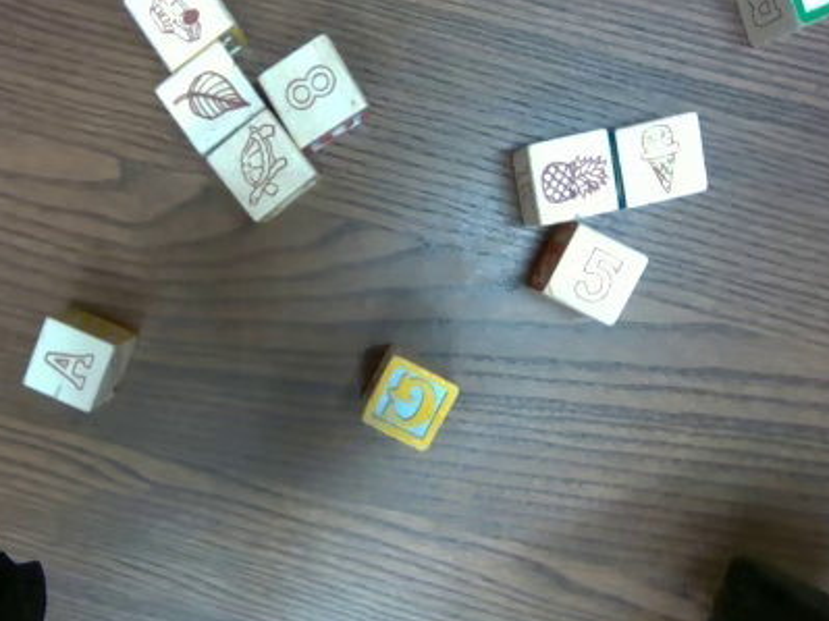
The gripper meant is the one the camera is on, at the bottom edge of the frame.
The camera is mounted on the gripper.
Input: What is the up/down distance the TCP must travel in the tool frame to align with the top cube at (156, 9) in mm? No need to be exact. Tell me briefly.
Output: 78mm up in the wrist view.
Input: The top cube at (156, 9) sideways from the fingers: how far in mm? No need to be exact. Tell me briefly.
Output: About 70mm left.
